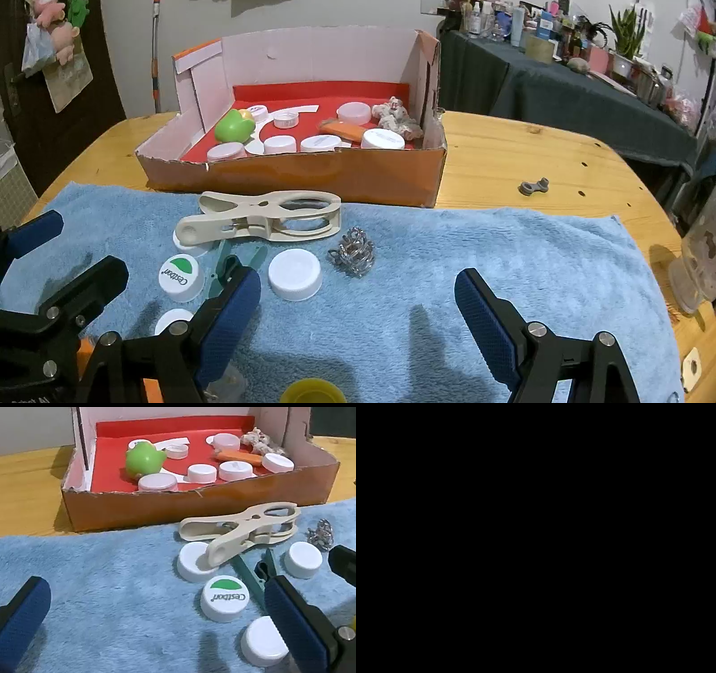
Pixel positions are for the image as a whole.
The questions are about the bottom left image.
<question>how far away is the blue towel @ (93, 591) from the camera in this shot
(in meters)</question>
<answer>0.173 m</answer>
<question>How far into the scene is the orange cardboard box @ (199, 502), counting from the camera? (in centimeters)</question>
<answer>20.6 cm</answer>
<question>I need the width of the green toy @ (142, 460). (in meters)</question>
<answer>0.045 m</answer>
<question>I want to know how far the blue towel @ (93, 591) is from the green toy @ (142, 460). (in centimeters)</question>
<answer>14.8 cm</answer>
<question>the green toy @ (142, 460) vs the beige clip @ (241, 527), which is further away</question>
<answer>the green toy</answer>
